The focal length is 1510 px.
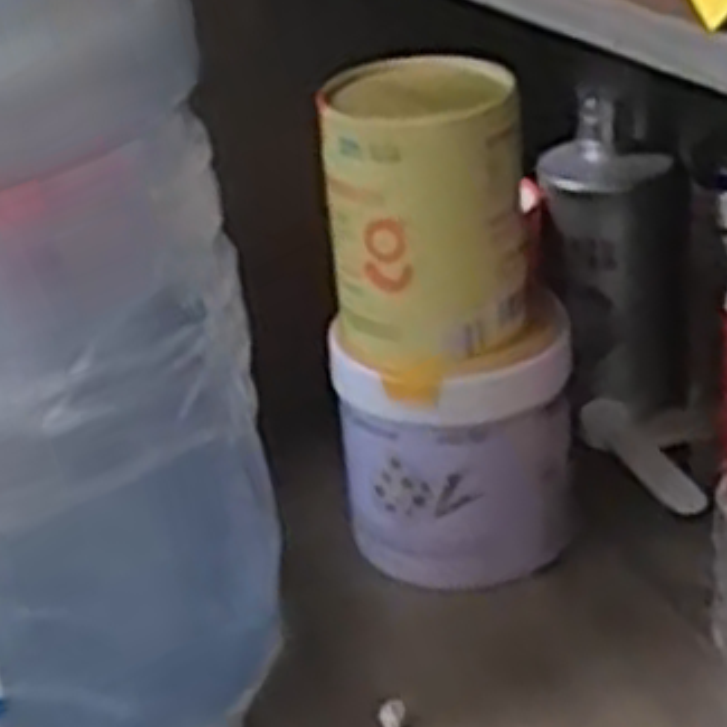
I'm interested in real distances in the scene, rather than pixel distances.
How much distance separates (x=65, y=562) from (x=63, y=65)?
0.682 ft

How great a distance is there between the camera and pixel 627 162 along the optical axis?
0.933 m

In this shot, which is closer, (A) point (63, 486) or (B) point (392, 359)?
(A) point (63, 486)

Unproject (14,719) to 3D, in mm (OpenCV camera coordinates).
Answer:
(-155, 158, 668)

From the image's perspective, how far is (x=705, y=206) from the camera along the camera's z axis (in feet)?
2.664

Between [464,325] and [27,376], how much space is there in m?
0.264

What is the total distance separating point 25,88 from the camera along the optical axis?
583mm

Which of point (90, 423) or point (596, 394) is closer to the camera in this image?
point (90, 423)

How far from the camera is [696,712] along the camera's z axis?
2.428ft

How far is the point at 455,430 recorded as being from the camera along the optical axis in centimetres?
78.2

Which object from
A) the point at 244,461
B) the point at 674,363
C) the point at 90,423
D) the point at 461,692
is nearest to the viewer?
the point at 90,423

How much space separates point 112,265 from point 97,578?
14.1cm

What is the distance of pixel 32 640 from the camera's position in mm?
651

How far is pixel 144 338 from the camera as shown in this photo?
61.1 cm

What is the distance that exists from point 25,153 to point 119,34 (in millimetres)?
68

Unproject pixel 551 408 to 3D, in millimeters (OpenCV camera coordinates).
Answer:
(99, 23, 802)

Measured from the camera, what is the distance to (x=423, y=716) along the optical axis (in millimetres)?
743

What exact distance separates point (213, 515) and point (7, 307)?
0.156m

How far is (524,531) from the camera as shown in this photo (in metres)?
0.831

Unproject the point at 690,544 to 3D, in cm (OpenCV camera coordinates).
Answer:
(17.6, 9.7, 82.5)

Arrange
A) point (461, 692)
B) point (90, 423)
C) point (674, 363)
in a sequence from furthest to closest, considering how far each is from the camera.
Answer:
point (674, 363) > point (461, 692) > point (90, 423)

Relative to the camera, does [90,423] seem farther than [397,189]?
No

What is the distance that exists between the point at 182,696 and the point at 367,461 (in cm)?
17.7
